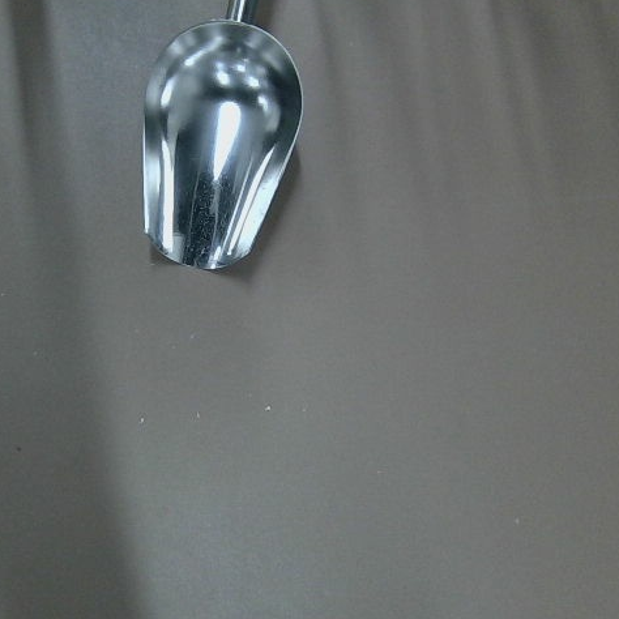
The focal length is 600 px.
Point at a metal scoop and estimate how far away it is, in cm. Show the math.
Location: (225, 90)
Opposite edges: (223, 20), (223, 267)
Size in pixels = 267 − 20 = 247 px
True size ≈ 14.9 cm
Distance = focal length × true size ÷ size in pixels = 600 × 14.9 ÷ 247 = 36.2 cm
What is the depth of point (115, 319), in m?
0.392
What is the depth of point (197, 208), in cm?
37.9
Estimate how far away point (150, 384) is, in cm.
39.0
